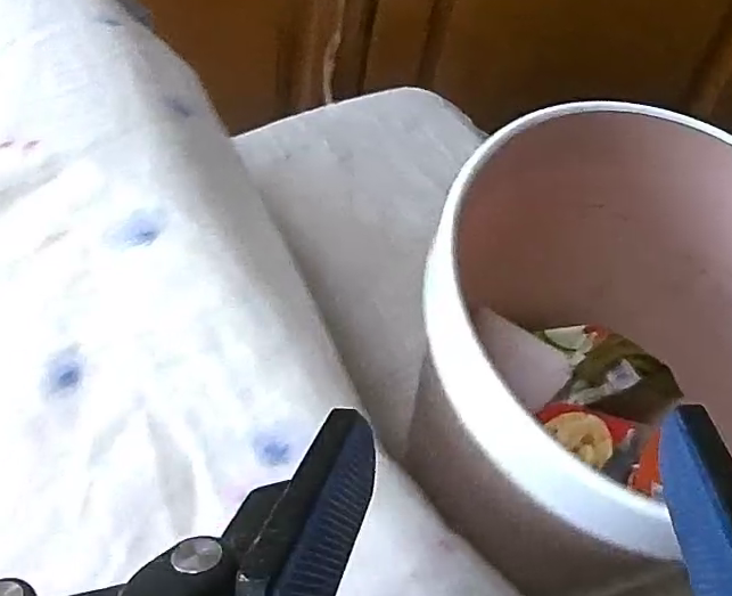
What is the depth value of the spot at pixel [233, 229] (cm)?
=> 26.5 centimeters
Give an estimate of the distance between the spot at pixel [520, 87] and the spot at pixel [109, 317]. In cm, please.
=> 63.4 centimeters
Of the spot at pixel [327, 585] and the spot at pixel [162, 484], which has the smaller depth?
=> the spot at pixel [327, 585]
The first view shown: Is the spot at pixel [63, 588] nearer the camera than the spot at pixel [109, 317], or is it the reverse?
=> the spot at pixel [63, 588]
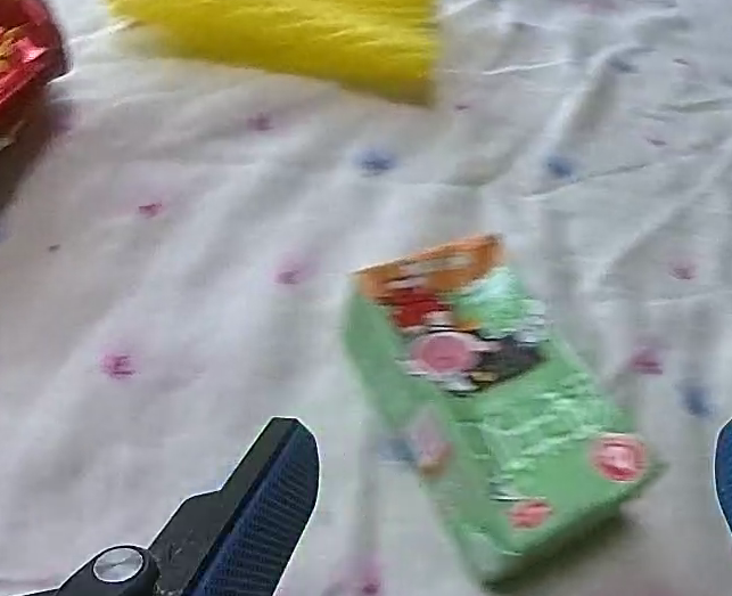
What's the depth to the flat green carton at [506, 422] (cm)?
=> 16.9 centimeters
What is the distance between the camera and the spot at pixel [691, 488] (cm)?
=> 19.4 centimeters
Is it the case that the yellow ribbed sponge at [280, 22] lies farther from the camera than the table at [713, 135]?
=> no
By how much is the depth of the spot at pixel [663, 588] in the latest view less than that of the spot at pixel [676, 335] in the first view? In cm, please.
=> 20.6 centimeters
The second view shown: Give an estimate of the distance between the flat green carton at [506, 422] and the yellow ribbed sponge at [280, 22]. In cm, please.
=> 18.5 centimeters
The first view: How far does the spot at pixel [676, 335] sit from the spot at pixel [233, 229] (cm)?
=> 26.1 centimeters
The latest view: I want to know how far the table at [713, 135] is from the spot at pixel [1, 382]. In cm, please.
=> 32.1 centimeters
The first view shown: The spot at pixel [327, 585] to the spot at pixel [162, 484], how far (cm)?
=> 12.6 centimeters
